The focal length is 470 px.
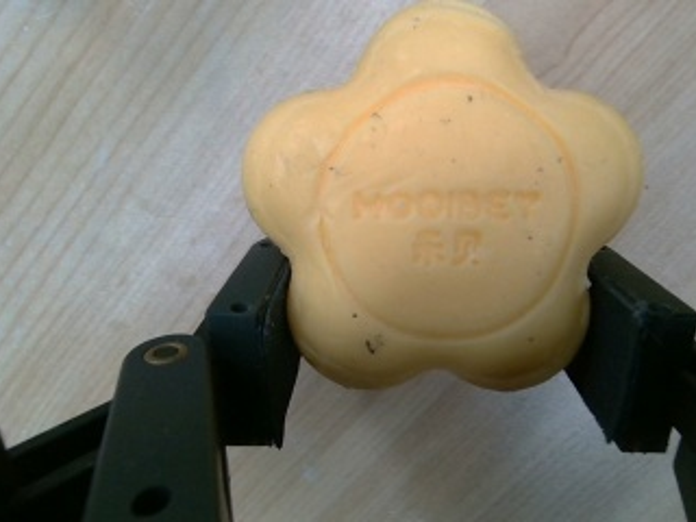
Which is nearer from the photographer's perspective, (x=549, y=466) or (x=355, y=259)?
(x=355, y=259)

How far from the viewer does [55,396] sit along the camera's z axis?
0.451ft

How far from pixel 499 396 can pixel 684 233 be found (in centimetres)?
6.1

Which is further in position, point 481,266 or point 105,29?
point 105,29

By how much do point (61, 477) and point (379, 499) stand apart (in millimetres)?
90

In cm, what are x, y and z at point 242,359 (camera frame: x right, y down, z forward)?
(-1.5, 1.4, 6.9)

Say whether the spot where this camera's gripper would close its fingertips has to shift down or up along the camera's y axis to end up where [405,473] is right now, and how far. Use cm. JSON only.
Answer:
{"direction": "down", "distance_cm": 5.6}

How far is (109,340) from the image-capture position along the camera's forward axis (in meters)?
0.132

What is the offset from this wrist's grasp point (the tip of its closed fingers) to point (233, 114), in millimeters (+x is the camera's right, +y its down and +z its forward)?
(-45, -38, 7)

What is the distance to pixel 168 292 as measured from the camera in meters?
0.128

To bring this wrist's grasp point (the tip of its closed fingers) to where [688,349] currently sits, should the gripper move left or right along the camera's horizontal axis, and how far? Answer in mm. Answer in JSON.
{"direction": "right", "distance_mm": 31}

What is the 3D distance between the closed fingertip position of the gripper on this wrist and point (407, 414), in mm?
42

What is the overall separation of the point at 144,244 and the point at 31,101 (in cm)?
4.5

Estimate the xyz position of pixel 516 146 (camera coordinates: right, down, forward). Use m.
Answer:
(0.021, -0.014, 0.057)

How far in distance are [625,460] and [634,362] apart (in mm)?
75

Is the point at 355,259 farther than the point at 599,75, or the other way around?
the point at 599,75

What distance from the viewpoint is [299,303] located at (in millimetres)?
70

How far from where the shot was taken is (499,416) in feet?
0.402

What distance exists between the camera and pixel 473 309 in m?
0.062

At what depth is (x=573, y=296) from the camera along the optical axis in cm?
6.5

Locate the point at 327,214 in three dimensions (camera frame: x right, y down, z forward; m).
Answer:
(-0.002, -0.006, 0.060)

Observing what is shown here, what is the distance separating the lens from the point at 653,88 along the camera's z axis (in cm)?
10.5

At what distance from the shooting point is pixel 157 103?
120 mm
